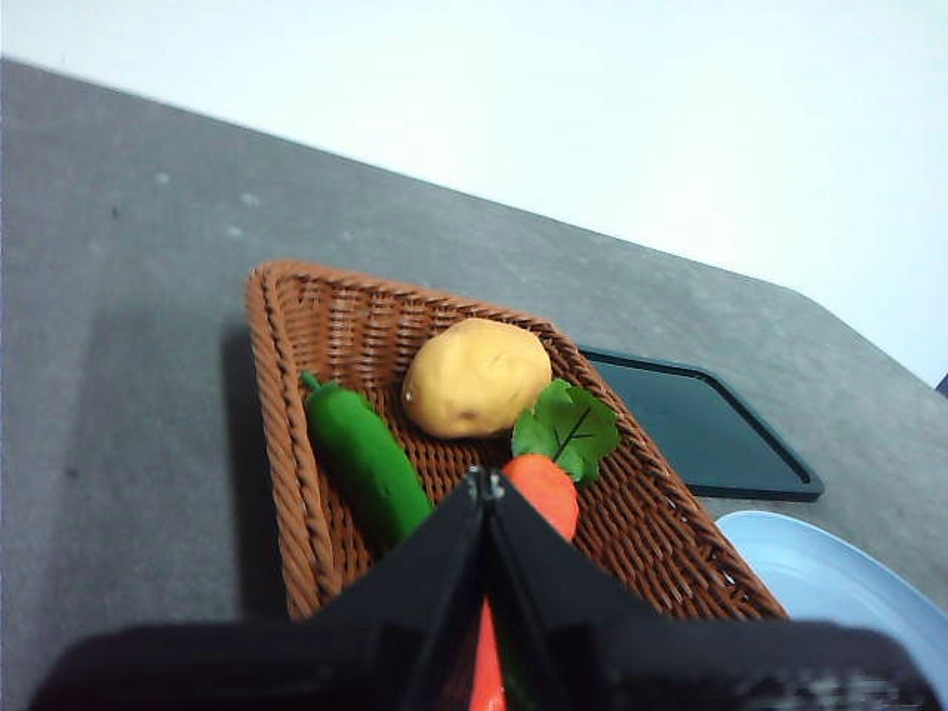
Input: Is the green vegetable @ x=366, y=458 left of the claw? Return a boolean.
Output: True
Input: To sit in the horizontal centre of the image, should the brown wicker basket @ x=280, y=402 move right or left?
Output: Right
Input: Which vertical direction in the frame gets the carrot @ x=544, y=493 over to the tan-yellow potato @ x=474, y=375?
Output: Up
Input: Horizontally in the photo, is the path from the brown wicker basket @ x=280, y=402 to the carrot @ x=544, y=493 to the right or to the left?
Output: Right
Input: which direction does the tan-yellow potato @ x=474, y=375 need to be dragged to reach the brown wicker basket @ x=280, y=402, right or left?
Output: Left
